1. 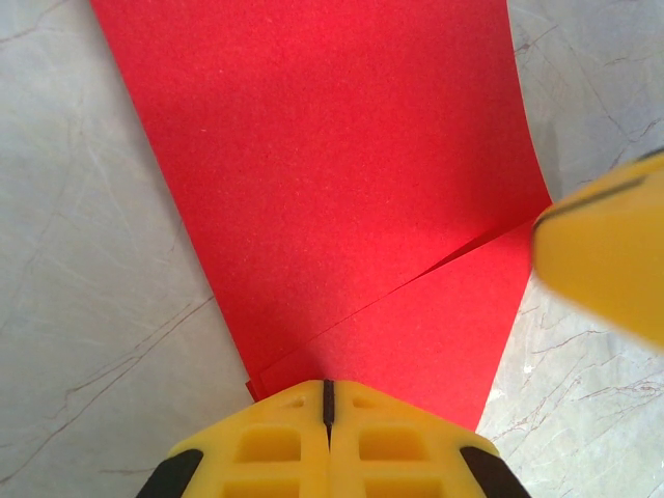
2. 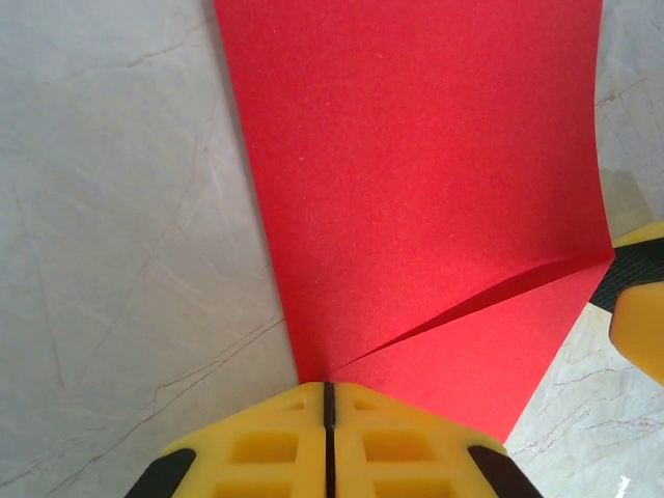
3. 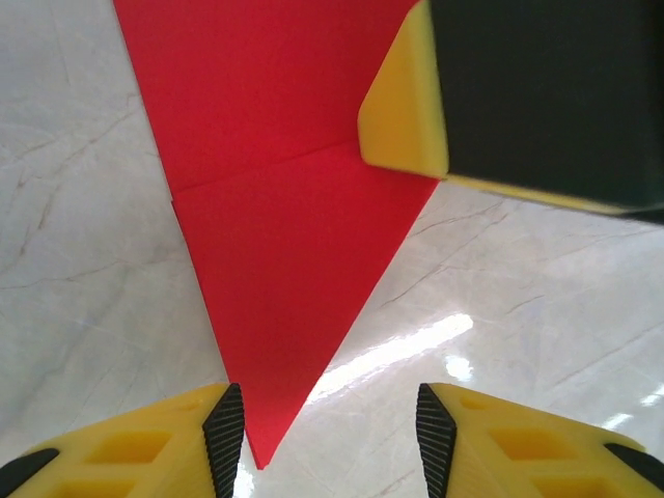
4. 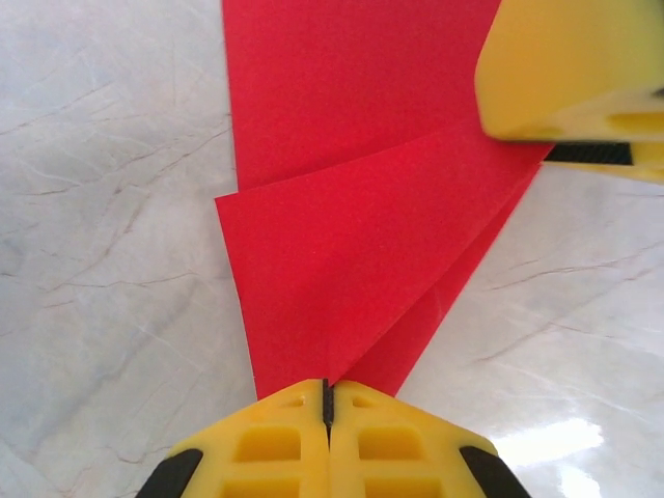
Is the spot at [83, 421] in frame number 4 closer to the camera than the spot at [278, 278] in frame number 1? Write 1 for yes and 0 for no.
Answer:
0
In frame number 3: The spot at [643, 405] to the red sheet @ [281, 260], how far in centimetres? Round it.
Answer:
Roughly 18 cm
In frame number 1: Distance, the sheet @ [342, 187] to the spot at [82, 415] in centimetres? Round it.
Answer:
Roughly 7 cm
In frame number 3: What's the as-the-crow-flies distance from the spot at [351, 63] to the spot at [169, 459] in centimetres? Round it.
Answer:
Roughly 12 cm
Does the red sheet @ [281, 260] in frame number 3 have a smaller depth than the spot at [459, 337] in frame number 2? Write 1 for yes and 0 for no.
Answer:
0
